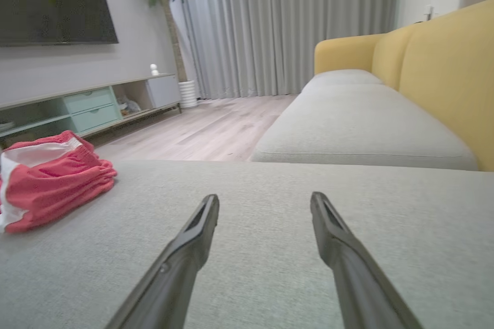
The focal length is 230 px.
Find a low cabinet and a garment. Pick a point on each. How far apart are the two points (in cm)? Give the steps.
Low cabinet: at (82, 110), depth: about 185.7 cm
Garment: at (45, 178), depth: about 30.9 cm
Offset in the image plane: about 134.2 cm
Depth offset = 185.7 - 30.9 = 154.8 cm
Total distance = sqrt(offset in the image plane^2 + depth offset^2) = sqrt(134.2^2 + 154.8^2) = 204.9 cm
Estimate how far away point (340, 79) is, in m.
1.599
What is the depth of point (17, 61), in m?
1.630
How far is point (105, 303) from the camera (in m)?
0.202
